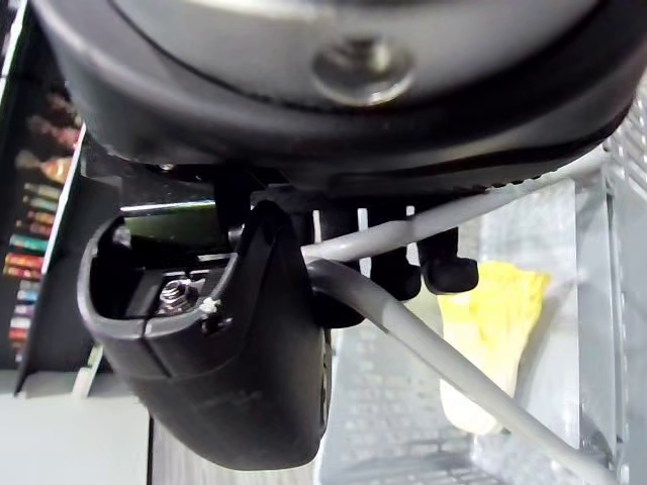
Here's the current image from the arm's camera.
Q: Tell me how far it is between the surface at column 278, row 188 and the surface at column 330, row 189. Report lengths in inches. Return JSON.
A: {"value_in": 0.7}
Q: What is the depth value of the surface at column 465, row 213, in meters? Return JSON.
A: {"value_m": 0.108}
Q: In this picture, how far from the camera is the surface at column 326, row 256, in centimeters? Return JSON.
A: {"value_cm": 10.3}
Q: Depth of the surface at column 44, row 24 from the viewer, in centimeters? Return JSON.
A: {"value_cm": 3.8}
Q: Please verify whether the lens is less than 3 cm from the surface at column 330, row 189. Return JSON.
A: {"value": false}
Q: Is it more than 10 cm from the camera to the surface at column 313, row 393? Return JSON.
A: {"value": false}
